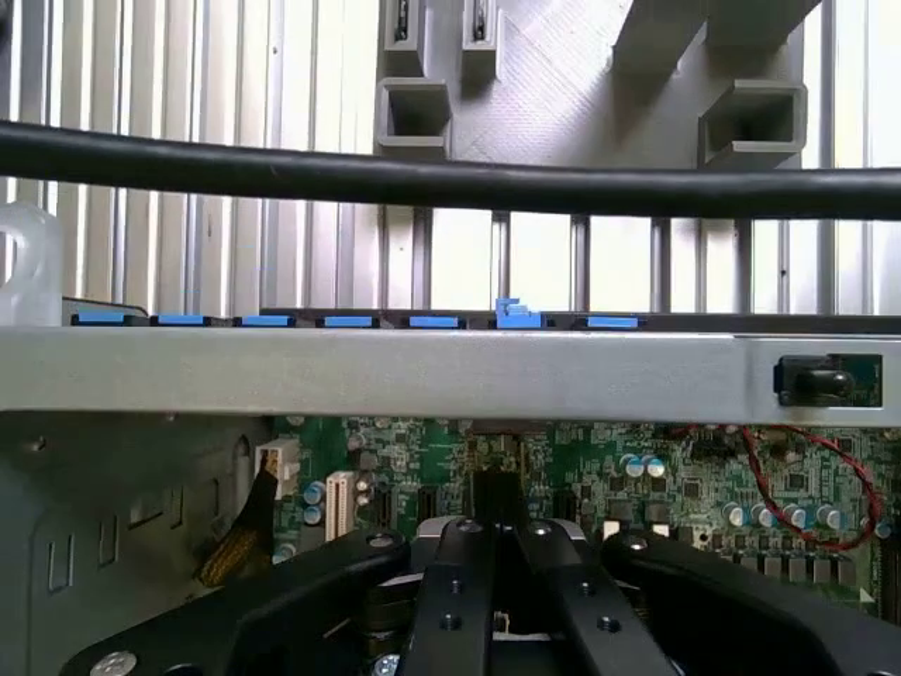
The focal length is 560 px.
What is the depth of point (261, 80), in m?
0.289
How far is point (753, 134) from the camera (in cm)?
25.6
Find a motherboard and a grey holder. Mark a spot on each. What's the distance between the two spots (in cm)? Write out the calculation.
Motherboard: at (673, 479), depth ≈ 25.1 cm
Grey holder: at (755, 126), depth ≈ 25.2 cm
Gap in the image plane ≈ 16.7 cm
Depth gap = 25.2 − 25.1 = 0.1 cm
Straight-line distance = √(gap in the image plane² + depth gap²) = √(16.7² + 0.1²) = 16.7 cm
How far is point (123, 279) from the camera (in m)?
0.290
